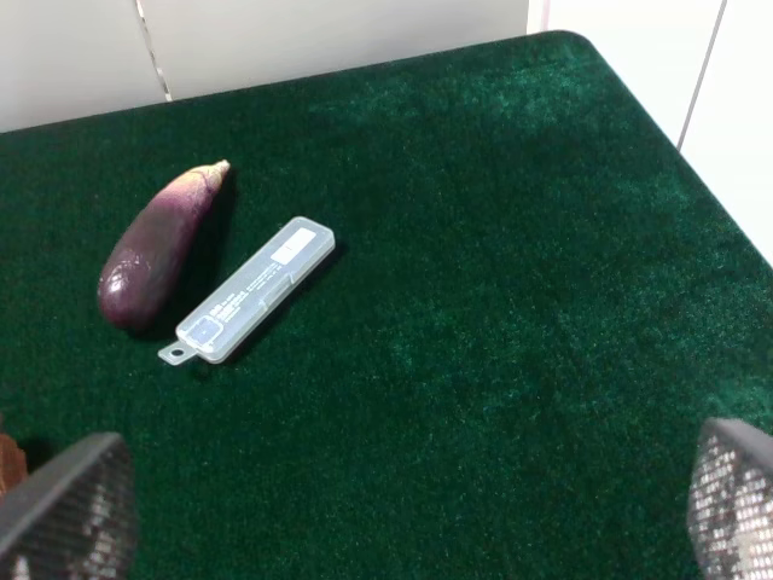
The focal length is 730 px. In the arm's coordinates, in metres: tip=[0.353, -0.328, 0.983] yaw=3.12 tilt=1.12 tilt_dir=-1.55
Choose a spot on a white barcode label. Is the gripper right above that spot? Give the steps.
White barcode label: pixel (298, 241)
Spot straight below the gripper: below the picture
Gap right in the picture ≈ -0.083 m
Gap up in the picture ≈ 0.306 m
Picture right, in the arm's axes = (cos(yaw), sin(yaw)) = (cos(3.12), sin(3.12)) = (-1.000, 0.022)
Picture up, in the arm's axes = (-sin(yaw), cos(yaw)) = (-0.022, -1.000)
Move = gap right * picture right + gap up * picture up = -0.083 * (-1.000, 0.022) + 0.306 * (-0.022, -1.000) = (0.076, -0.308) m
Goal = tip + move = (0.353, -0.328) + (0.076, -0.308) = (0.429, -0.636) m
Distance to move = sqrt(0.076^2 + (-0.308)^2) = 0.317 m
Lined up (within 0.02 m)? 0.317 >= 0.02, so no
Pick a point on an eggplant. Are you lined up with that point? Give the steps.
Eggplant: pixel (140, 272)
Spot straight below the gripper: below the picture
Gap right in the picture ≈ -0.176 m
Gap up in the picture ≈ 0.262 m
Picture right, in the arm's axes = (cos(yaw), sin(yaw)) = (cos(3.12), sin(3.12)) = (-1.000, 0.022)
Picture up, in the arm's axes = (-sin(yaw), cos(yaw)) = (-0.022, -1.000)
Move = gap right * picture right + gap up * picture up = -0.176 * (-1.000, 0.022) + 0.262 * (-0.022, -1.000) = (0.170, -0.266) m
Goal = tip + move = (0.353, -0.328) + (0.170, -0.266) = (0.523, -0.594) m
Distance to move = sqrt(0.170^2 + (-0.266)^2) = 0.316 m
Lined up (within 0.02 m)? 0.316 >= 0.02, so no
